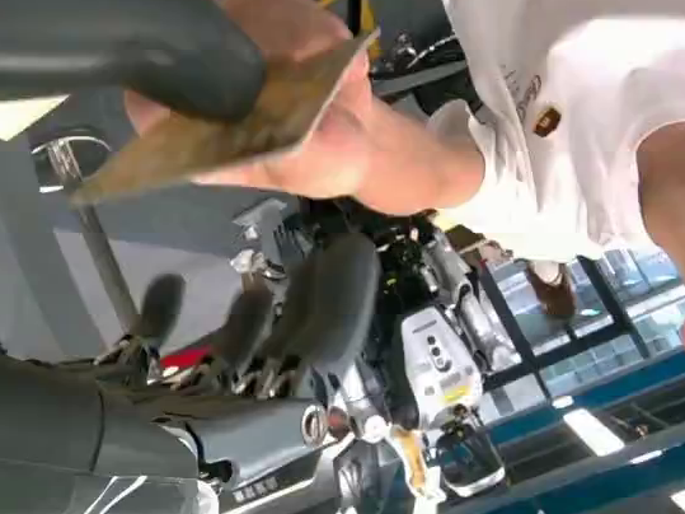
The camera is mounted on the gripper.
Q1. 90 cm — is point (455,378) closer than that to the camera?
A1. no

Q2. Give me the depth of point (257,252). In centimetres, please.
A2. ~459.2 cm

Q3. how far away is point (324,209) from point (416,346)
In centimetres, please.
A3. ~62.0 cm

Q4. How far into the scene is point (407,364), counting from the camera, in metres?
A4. ~1.912 m

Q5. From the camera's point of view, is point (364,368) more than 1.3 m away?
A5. yes

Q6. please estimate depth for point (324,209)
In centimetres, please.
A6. ~212.9 cm

